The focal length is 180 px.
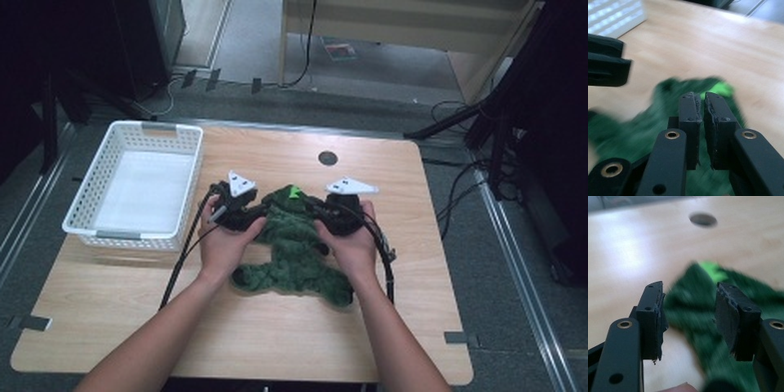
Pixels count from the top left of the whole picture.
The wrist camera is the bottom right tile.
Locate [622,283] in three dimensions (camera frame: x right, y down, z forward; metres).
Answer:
(-0.074, -0.012, 0.198)

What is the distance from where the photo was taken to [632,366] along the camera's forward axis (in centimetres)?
5.0

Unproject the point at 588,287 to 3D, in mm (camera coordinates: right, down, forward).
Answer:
(-108, -7, 187)

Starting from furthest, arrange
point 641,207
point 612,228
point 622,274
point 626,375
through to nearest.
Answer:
point 641,207 → point 612,228 → point 622,274 → point 626,375

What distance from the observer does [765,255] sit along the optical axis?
27.4 cm

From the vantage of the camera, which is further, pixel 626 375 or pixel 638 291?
pixel 638 291

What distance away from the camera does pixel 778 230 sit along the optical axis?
1.077 feet

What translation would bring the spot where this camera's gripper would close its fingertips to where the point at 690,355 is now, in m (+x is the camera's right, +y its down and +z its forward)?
(0.003, 0.048, 0.045)

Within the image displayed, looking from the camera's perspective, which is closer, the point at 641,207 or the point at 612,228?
the point at 612,228

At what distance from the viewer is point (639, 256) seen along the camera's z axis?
23.2cm

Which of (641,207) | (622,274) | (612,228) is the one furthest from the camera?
(641,207)

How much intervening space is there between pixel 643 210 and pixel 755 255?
207 millimetres

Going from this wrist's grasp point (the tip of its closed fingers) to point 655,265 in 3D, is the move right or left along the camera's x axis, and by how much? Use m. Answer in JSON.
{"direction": "left", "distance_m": 0.041}

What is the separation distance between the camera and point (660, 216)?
306 mm

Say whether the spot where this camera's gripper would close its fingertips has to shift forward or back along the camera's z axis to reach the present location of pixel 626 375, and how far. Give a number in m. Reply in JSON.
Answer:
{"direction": "back", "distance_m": 0.067}

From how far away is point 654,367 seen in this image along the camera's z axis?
0.147 m

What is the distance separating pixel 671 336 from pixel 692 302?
0.040 meters

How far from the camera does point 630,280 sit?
20.3 centimetres

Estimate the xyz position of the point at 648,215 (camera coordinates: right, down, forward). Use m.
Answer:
(-0.065, -0.138, 0.303)

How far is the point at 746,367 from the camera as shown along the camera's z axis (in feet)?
0.497

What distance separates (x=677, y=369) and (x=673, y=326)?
0.040 m

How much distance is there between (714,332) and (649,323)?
11.0 cm

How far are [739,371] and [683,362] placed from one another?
47mm

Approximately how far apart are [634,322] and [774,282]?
215 mm

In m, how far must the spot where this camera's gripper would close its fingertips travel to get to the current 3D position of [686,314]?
0.068

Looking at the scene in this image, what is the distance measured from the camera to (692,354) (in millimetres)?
159

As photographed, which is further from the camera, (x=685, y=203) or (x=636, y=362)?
(x=685, y=203)
